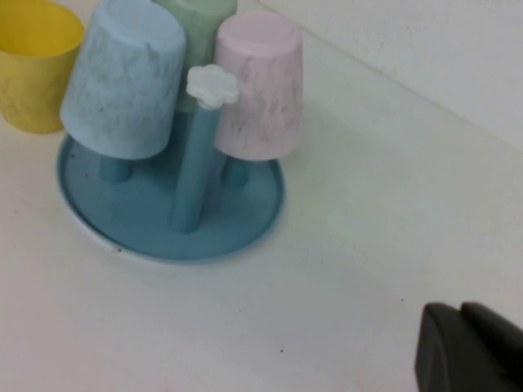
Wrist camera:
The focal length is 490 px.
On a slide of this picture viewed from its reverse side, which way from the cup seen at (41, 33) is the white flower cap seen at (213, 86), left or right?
Left

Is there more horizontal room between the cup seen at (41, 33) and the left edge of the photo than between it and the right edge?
No

